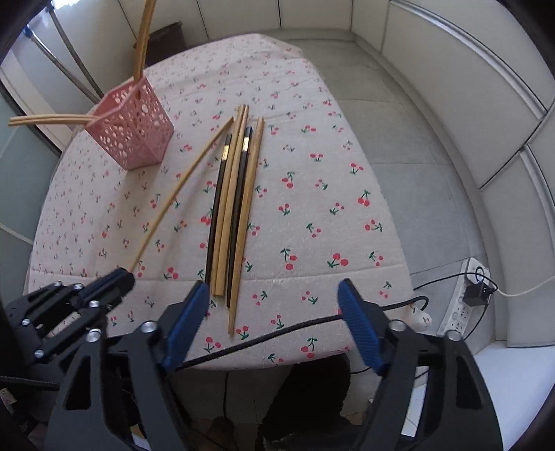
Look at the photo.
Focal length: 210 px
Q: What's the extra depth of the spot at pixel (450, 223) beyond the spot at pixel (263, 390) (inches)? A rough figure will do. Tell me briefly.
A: Looks like 3 inches.
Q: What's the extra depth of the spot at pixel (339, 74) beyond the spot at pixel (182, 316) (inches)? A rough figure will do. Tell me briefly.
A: Looks like 24 inches.
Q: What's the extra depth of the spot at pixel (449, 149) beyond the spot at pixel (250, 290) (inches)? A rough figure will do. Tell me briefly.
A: Looks like 12 inches.
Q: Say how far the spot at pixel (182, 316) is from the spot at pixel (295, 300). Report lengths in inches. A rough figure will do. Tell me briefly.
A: approx 4 inches
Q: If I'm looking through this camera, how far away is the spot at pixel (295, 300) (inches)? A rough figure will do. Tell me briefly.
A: Maybe 7 inches.
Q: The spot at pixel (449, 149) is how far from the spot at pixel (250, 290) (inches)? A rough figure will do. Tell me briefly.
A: Approximately 29 inches.
